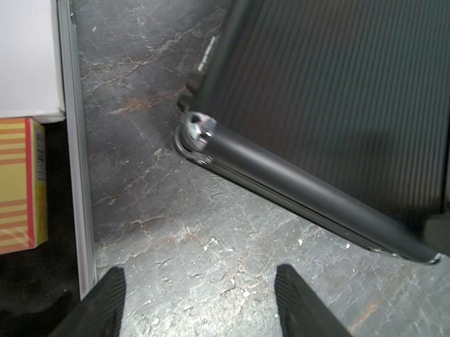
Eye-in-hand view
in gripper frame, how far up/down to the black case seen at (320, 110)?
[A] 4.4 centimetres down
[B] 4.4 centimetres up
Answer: B
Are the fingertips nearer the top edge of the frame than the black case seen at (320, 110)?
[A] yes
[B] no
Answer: B
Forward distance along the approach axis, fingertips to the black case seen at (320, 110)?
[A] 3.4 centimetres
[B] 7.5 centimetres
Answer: B
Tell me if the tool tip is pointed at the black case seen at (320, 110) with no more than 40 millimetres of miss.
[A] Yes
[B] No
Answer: B
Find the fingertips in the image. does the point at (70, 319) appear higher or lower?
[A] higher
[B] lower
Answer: B
